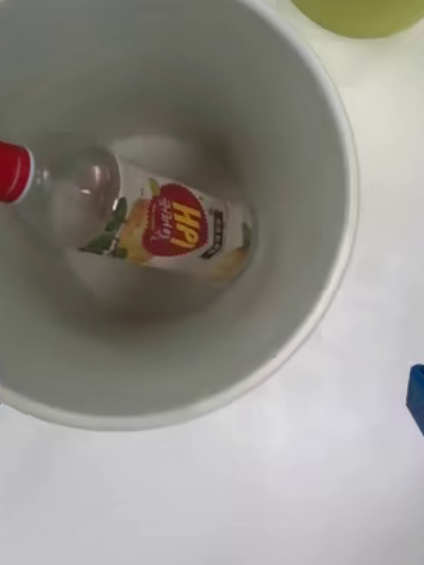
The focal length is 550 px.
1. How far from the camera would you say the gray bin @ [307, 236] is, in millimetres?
In camera coordinates, the gray bin @ [307, 236] has a depth of 300 millimetres.
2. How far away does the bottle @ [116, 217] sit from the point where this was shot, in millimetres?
From the lens, the bottle @ [116, 217] is about 317 millimetres away.
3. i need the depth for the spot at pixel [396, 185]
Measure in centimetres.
The estimated depth of the spot at pixel [396, 185] from the camera is 47.6 centimetres.
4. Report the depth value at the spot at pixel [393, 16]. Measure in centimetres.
In this image, the depth of the spot at pixel [393, 16] is roughly 42.4 centimetres.
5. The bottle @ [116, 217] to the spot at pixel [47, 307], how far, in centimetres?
The actual distance between the bottle @ [116, 217] and the spot at pixel [47, 307] is close to 8.2 centimetres.
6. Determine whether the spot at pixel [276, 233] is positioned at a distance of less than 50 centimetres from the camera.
Yes
